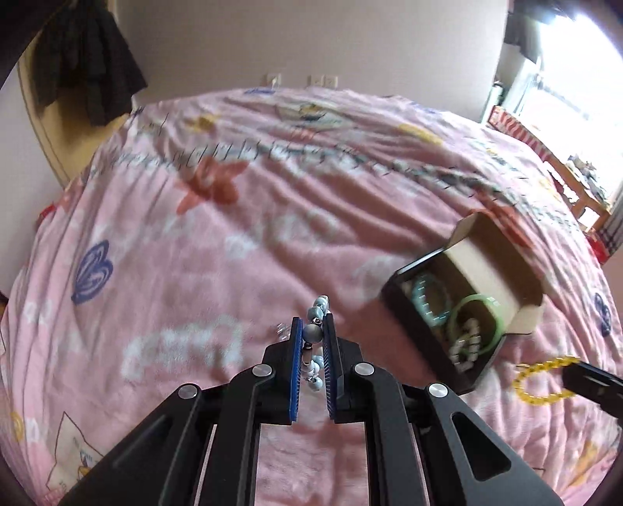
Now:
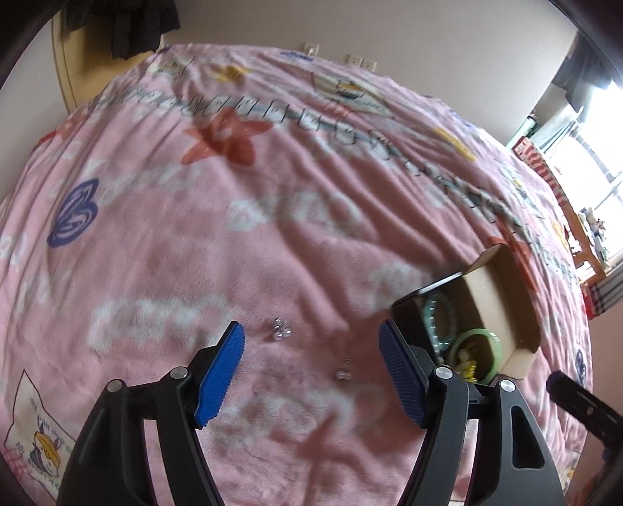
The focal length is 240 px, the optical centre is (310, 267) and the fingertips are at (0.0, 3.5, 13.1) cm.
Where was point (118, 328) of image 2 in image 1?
[147, 358]
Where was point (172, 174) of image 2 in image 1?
[171, 224]
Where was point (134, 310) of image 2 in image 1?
[159, 340]
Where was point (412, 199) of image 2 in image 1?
[383, 196]
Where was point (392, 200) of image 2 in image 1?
[365, 203]
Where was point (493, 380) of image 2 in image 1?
[501, 341]
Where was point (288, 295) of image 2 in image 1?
[285, 303]
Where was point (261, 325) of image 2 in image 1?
[266, 332]
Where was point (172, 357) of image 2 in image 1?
[197, 373]
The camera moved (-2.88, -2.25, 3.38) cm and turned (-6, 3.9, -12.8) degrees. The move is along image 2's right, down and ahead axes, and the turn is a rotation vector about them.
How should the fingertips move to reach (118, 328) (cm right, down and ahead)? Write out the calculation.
Match in image 1: (147, 358)
Lens distortion: too large to triangulate
Depth ≈ 17.1 cm
Right of the camera ≈ -18.5 cm
Down from the camera ≈ 5.8 cm
Offset = (right, down, depth) - fingertips = (-18.5, 5.8, 17.1) - (0.0, 3.5, 13.1) = (-18.5, 2.3, 4.0) cm
Would the fingertips close on that exact spot? no
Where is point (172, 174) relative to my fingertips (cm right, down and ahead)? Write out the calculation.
Match in image 1: (171, 224)
Lens distortion: too large to triangulate
Depth ≈ 25.4 cm
Right of the camera ≈ -17.7 cm
Down from the camera ≈ -12.1 cm
Offset = (right, down, depth) - fingertips = (-17.7, -12.1, 25.4) - (0.0, 3.5, 13.1) = (-17.7, -15.6, 12.3) cm
Would the fingertips close on that exact spot? no
